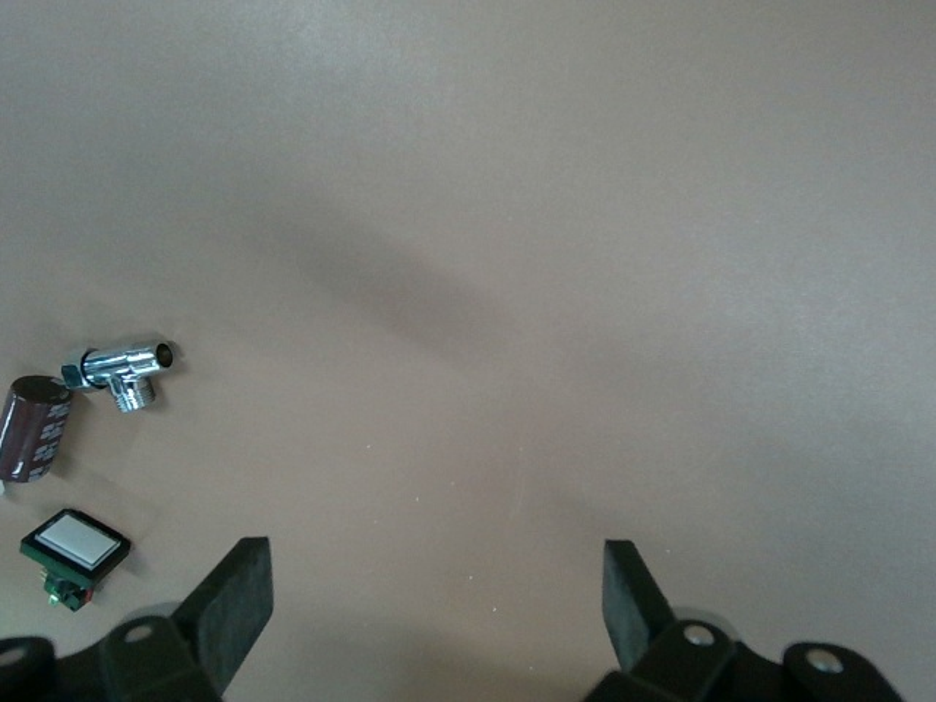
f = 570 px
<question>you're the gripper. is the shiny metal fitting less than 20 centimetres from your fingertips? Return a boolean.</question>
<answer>false</answer>
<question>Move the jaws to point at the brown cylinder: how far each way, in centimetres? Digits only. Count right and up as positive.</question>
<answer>(-24.2, 2.0)</answer>
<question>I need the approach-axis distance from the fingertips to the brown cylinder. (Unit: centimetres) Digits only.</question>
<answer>16.3</answer>
